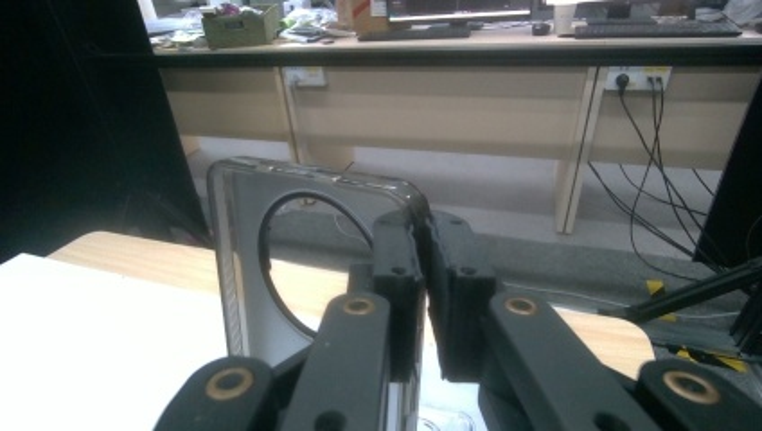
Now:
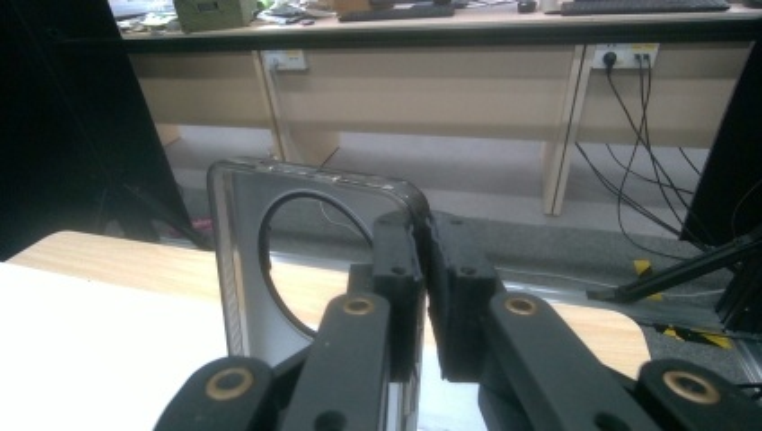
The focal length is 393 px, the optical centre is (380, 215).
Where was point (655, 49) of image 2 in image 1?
[667, 72]
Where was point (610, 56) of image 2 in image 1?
[622, 78]
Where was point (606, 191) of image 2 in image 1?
[619, 210]
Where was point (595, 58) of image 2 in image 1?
[608, 80]
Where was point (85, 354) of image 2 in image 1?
[121, 343]
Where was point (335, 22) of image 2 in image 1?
[354, 41]
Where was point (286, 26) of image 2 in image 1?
[307, 44]
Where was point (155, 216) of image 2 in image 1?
[174, 223]
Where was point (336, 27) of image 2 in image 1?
[355, 46]
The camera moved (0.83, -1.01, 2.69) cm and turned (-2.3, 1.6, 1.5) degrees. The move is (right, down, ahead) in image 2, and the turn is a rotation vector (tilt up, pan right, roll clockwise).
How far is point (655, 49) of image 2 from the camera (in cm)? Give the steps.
In image 1: (667, 72)
Lens distortion: small
With the camera's turn undone = (667, 72) rotated by (2.3, -1.6, -1.5) degrees = (651, 50)
Shift in x = 651 - 655 = -4 px, too small to triangulate
Estimated depth ~ 118.9 cm
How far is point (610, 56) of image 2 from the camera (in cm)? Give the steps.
In image 1: (622, 78)
Lens distortion: small
With the camera's turn undone = (622, 78) rotated by (2.3, -1.6, -1.5) degrees = (607, 56)
Shift in x = 607 - 610 = -3 px, too small to triangulate
Estimated depth ~ 123.5 cm
